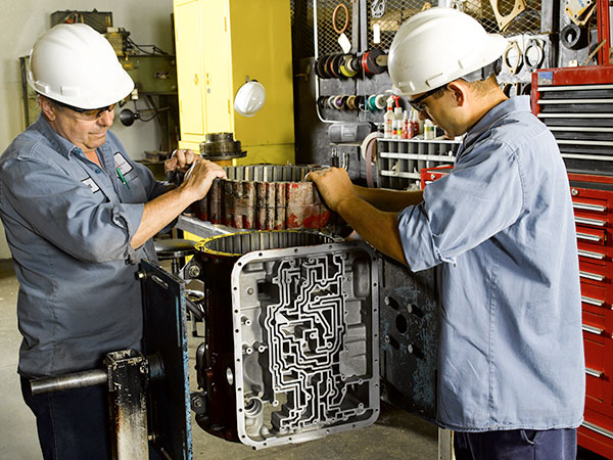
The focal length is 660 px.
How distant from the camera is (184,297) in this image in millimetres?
1236

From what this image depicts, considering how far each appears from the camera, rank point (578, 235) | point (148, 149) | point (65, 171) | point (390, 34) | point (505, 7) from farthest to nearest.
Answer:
point (148, 149)
point (390, 34)
point (505, 7)
point (578, 235)
point (65, 171)

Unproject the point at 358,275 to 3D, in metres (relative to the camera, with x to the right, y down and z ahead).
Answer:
(0.12, 0.10, 1.48)

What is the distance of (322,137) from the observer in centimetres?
442

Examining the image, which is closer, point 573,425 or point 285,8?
point 573,425

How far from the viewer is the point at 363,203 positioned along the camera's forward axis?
4.51 ft

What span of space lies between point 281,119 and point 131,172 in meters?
2.91

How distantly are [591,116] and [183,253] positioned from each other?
1.58 meters

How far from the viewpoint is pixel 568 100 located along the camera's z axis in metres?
2.27

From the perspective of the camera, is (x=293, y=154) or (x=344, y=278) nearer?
(x=344, y=278)

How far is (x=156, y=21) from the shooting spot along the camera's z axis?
5961 mm

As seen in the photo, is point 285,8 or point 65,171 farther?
point 285,8

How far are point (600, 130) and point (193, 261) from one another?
1449mm

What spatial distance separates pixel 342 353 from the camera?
1.48 meters

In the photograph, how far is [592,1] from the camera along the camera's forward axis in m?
2.51

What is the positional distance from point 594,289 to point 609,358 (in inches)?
9.0

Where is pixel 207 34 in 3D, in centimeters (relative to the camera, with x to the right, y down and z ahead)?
(-67, -133, 451)

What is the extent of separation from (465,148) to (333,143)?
2.47 meters

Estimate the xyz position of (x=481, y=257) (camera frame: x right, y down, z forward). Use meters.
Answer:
(0.34, 0.05, 1.27)

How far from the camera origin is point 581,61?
263cm

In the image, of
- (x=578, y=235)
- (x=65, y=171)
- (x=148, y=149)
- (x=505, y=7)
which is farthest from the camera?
(x=148, y=149)

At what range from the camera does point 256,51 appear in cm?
435

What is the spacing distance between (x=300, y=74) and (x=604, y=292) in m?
2.82
